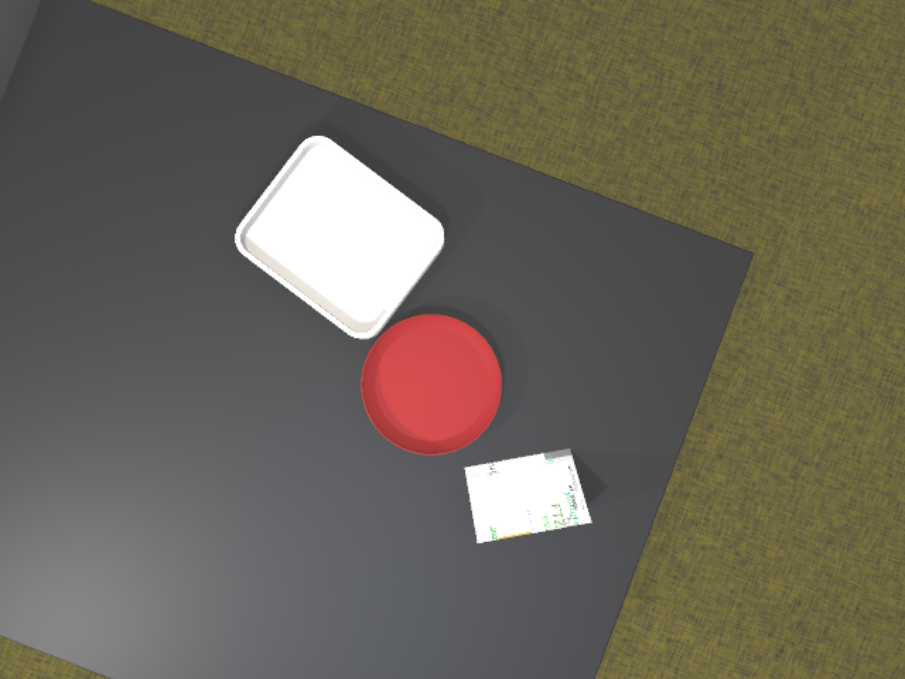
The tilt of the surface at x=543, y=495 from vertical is 43 degrees.
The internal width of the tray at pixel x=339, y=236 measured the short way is 6.1 inches.
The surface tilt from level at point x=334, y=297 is 0 degrees.
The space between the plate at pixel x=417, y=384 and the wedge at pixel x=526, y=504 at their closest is 1.2 inches.
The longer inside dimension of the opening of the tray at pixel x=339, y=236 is 7.5 inches.
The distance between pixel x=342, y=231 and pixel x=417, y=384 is 7.9 inches.
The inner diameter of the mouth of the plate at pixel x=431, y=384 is 6.3 inches.
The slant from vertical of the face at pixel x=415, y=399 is 90 degrees.
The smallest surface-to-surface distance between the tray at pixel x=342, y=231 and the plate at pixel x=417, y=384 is 0.2 inches.
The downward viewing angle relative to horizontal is 88 degrees.
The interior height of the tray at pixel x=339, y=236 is 0.9 inches.
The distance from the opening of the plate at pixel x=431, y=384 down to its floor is 0.6 inches.
